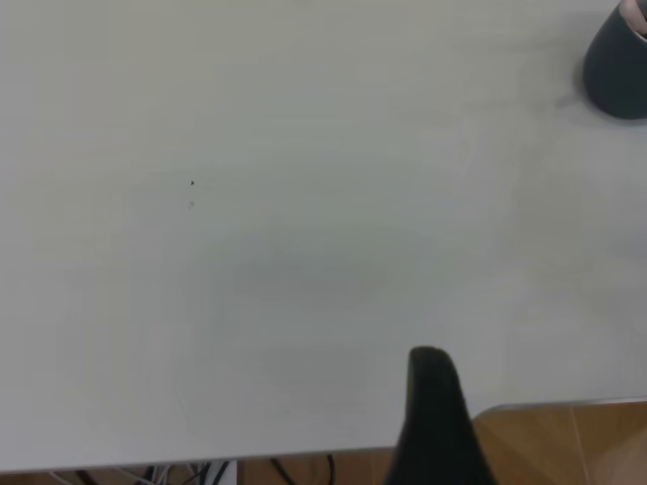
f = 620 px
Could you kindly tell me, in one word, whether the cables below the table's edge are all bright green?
No
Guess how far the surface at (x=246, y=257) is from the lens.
About 512 mm from the camera.
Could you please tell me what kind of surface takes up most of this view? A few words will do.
A plain white tabletop
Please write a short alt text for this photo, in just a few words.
Nearly empty table, seen from above
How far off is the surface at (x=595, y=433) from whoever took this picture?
About 1379 mm from the camera.
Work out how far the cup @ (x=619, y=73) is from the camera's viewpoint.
The depth is 530 mm.
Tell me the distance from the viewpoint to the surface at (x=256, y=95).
582 mm from the camera.
